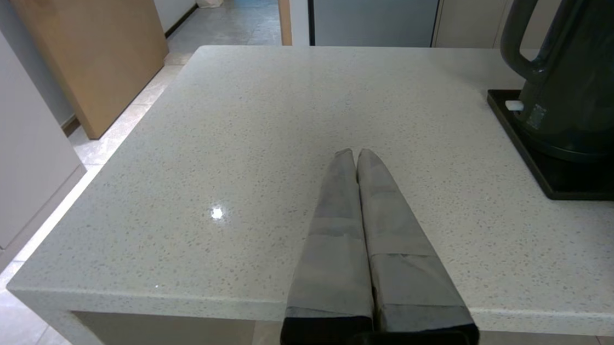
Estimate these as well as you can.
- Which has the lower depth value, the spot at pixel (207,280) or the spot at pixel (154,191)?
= spot at pixel (207,280)
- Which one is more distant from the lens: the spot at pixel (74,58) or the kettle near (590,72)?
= spot at pixel (74,58)
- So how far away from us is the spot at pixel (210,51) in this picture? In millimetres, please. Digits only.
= 778
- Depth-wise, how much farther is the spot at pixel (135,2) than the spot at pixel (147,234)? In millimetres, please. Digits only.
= 2221
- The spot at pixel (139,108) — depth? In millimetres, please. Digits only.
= 2524
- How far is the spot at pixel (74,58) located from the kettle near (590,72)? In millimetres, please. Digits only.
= 2324
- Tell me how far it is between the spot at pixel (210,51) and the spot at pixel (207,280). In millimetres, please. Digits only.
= 574
